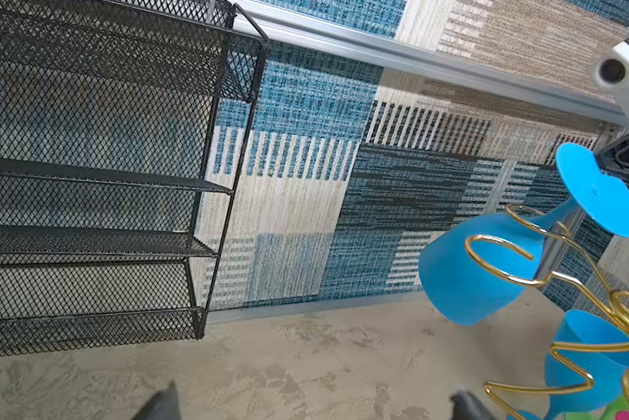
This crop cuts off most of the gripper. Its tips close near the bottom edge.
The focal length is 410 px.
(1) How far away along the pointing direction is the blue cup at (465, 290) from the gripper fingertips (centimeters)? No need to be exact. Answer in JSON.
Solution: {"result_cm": 22}
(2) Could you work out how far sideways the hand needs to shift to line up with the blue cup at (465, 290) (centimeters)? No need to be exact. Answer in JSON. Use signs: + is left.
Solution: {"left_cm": -14}
